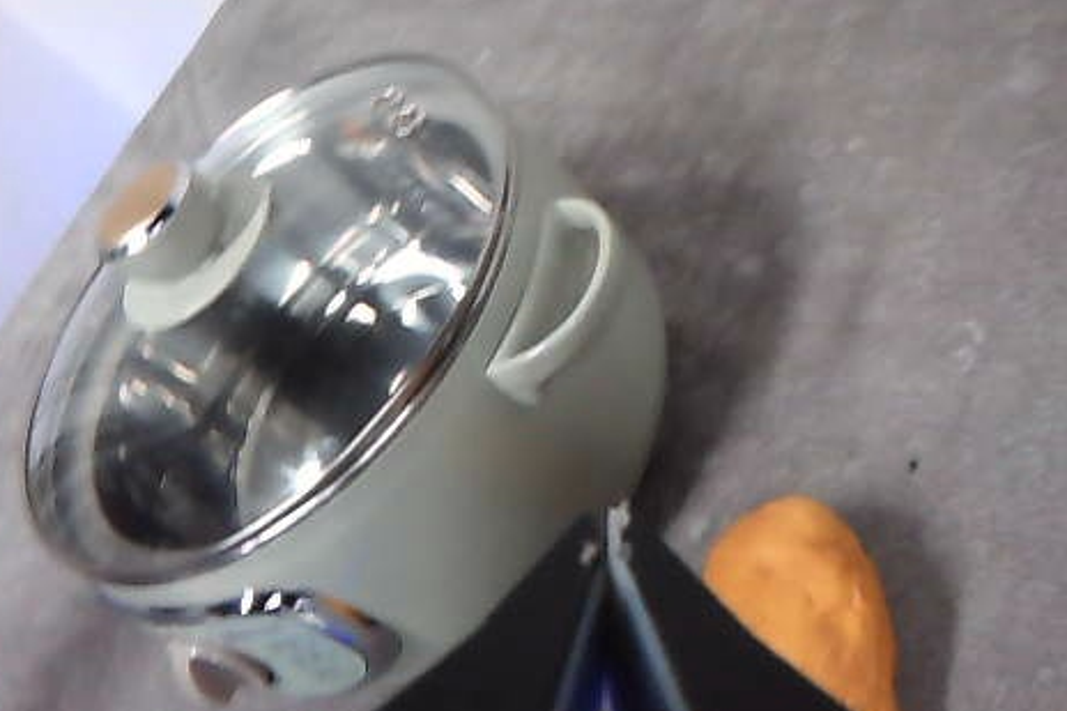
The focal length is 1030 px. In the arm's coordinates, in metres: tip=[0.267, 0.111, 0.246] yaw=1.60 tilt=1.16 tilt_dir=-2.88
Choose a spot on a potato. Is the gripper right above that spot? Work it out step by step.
Potato: pixel (810, 599)
Going straight down, the gripper lands: below the picture
Offset right in the picture ≈ -0.023 m
Offset up in the picture ≈ 0.084 m
Picture right, in the arm's axes = (cos(yaw), sin(yaw)) = (cos(1.60), sin(1.60)) = (-0.029, 1.000)
Picture up, in the arm's axes = (-sin(yaw), cos(yaw)) = (-1.000, -0.029)
Move = offset right · picture right + offset up · picture up = -0.023 · (-0.029, 1.000) + 0.084 · (-1.000, -0.029) = (-0.083, -0.025) m
Target = tip + move = (0.267, 0.111) + (-0.083, -0.025) = (0.184, 0.086) m
Distance to move = √((-0.083)² + (-0.025)²) = 0.087 m
Lined up (within 0.02 m)? 0.087 ≥ 0.02, so no
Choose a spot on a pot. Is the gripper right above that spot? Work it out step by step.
Pot: pixel (548, 436)
Going straight down, the gripper lands: below the picture
Offset right in the picture ≈ -0.098 m
Offset up in the picture ≈ 0.145 m
Picture right, in the arm's axes = (cos(yaw), sin(yaw)) = (cos(1.60), sin(1.60)) = (-0.029, 1.000)
Picture up, in the arm's axes = (-sin(yaw), cos(yaw)) = (-1.000, -0.029)
Move = offset right · picture right + offset up · picture up = -0.098 · (-0.029, 1.000) + 0.145 · (-1.000, -0.029) = (-0.142, -0.102) m
Target = tip + move = (0.267, 0.111) + (-0.142, -0.102) = (0.125, 0.009) m
Distance to move = √((-0.142)² + (-0.102)²) = 0.175 m
Lined up (within 0.02 m)? 0.175 ≥ 0.02, so no
